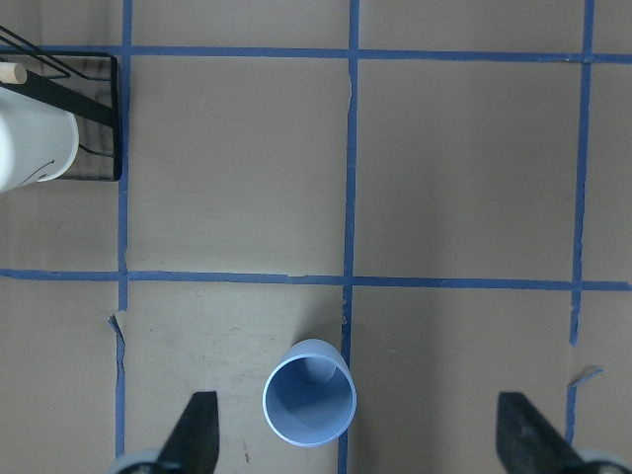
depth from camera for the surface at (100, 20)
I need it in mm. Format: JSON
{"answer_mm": 481}
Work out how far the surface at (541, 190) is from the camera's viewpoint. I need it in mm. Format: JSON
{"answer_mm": 480}
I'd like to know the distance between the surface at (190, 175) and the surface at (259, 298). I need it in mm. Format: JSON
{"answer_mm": 150}
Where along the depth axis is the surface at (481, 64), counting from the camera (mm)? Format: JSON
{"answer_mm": 477}
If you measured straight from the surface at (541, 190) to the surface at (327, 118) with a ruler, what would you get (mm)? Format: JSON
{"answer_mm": 237}
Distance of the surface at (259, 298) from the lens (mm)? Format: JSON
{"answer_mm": 488}
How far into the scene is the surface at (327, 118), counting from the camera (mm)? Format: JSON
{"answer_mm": 481}
